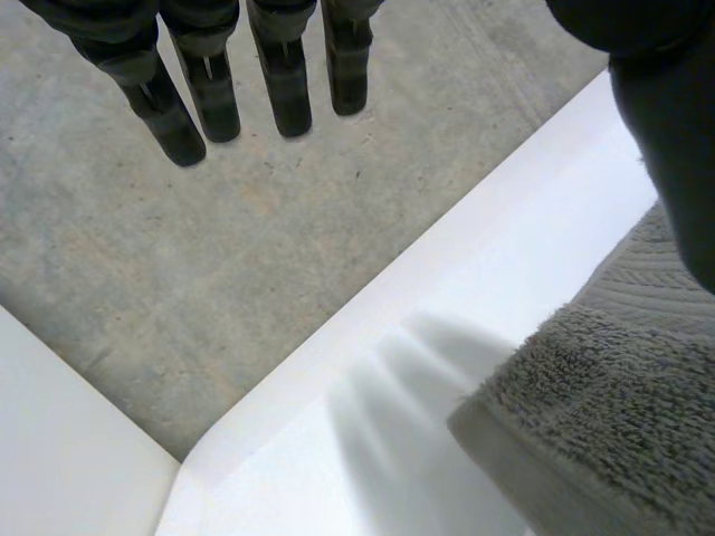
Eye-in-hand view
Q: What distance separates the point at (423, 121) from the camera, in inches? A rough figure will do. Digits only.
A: 19
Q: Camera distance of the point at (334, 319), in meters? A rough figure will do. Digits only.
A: 0.48
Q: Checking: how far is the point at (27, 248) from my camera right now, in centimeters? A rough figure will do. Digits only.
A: 43
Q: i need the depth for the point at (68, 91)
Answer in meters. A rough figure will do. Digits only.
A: 0.42
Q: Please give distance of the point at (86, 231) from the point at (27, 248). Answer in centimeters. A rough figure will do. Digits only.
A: 6
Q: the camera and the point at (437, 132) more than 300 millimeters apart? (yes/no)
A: Yes.
